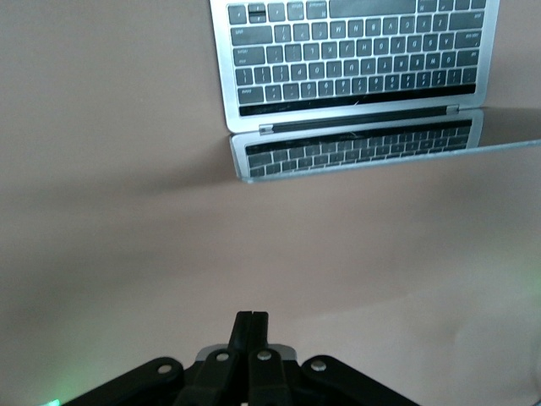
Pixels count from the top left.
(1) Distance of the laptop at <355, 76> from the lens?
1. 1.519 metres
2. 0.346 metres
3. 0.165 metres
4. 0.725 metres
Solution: 2
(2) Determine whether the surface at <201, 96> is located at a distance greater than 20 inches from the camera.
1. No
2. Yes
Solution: 1
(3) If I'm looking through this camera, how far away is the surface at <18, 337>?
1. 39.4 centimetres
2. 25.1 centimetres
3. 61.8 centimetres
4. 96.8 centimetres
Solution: 1
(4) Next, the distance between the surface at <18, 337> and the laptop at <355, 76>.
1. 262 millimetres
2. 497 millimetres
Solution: 2
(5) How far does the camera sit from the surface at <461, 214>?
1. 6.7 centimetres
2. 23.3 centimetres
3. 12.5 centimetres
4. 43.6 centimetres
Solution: 4
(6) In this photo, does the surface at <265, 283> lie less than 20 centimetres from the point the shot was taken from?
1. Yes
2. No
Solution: 2
